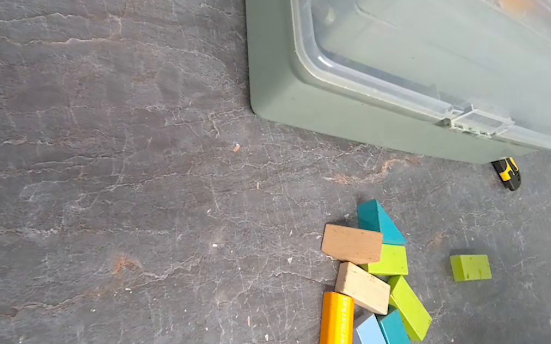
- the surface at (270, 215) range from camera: 0.349m
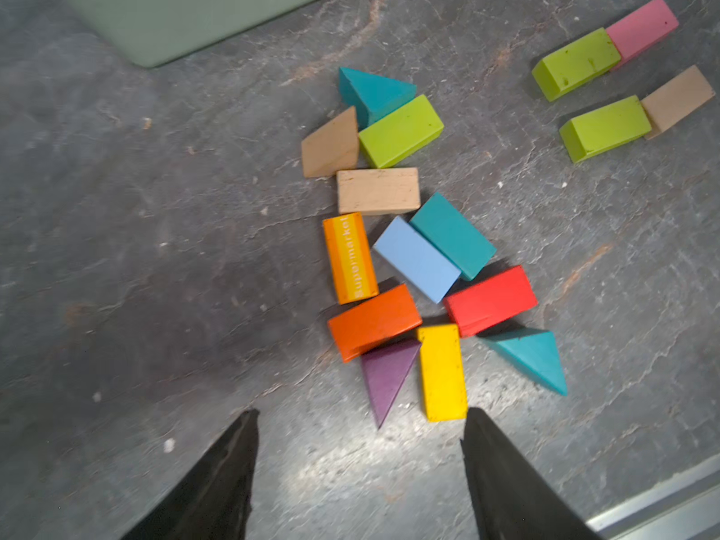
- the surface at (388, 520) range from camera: 0.213m
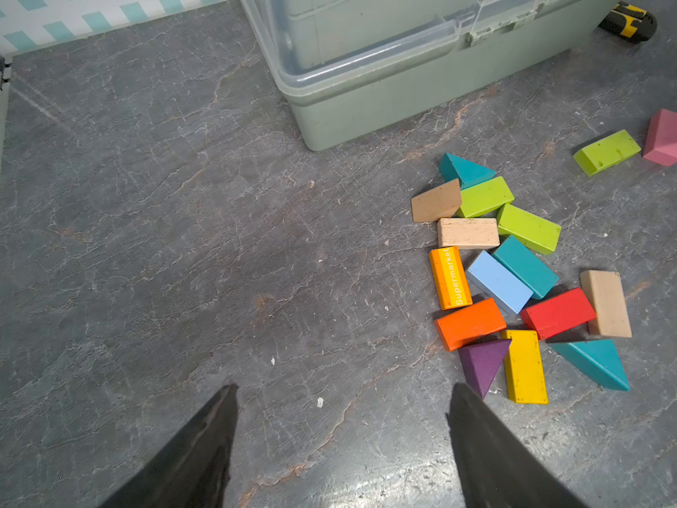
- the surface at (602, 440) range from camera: 0.256m
